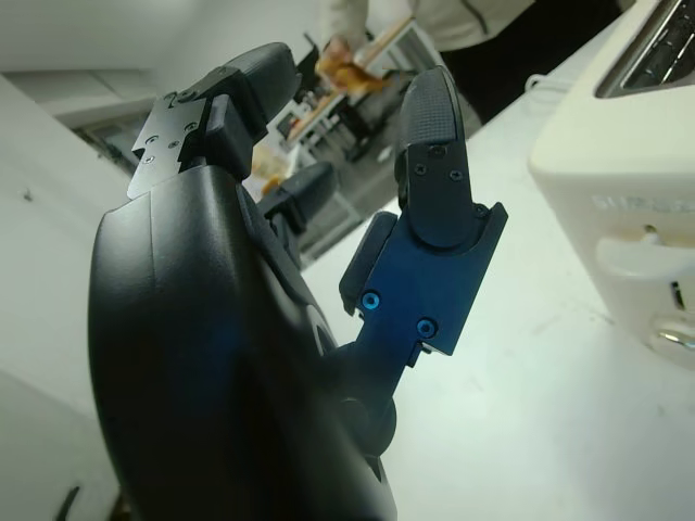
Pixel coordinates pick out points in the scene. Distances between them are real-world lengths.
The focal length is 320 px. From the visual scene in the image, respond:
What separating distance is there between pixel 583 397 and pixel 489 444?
7.4 cm

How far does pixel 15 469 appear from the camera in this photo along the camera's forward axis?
151.8 cm

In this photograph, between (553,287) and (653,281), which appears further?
(553,287)

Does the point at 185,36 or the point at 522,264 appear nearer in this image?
the point at 522,264

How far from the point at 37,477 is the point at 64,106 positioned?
3.510m

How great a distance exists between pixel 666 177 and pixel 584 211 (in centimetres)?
4.4

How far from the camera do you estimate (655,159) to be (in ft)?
0.396

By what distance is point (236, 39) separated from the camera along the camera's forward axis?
4061 mm

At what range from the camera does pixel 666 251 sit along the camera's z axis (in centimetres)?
13.1

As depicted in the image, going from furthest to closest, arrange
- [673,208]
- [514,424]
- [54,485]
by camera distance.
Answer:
[54,485]
[514,424]
[673,208]

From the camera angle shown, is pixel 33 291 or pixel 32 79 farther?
pixel 32 79

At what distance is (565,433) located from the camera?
214 mm

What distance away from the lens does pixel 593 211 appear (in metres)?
0.156

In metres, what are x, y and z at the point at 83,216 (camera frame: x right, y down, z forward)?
(-2.256, -0.313, 2.826)

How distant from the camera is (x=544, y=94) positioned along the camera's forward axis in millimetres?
506

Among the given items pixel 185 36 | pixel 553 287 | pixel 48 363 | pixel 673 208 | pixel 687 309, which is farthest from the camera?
pixel 185 36

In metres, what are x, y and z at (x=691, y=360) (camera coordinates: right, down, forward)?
(0.206, 0.064, 0.181)

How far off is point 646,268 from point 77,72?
5.348 metres

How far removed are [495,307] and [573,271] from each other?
0.073 m

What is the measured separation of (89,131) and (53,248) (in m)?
1.914

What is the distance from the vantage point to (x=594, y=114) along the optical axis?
16.1 cm

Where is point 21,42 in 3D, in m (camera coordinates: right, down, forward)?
(-2.930, -1.928, 2.832)

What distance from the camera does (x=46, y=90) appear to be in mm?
3309
